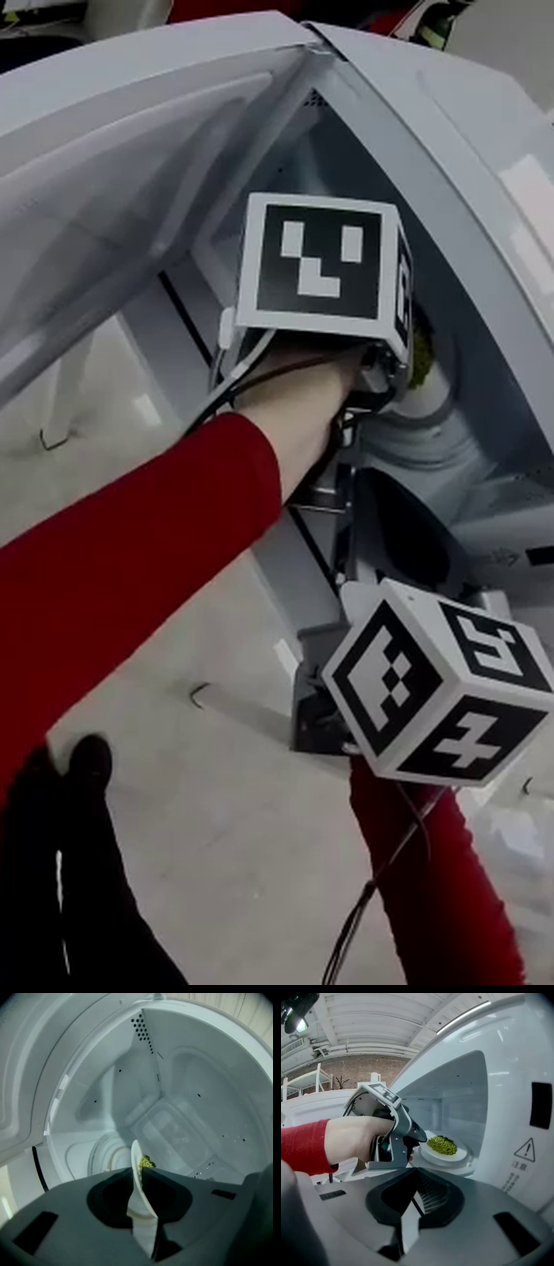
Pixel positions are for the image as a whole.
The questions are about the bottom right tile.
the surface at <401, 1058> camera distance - 174.2 cm
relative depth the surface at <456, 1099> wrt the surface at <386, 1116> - 17.8 cm
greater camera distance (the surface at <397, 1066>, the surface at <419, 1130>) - the surface at <397, 1066>
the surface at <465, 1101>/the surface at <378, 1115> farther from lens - the surface at <465, 1101>
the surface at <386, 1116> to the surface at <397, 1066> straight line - 235.2 cm
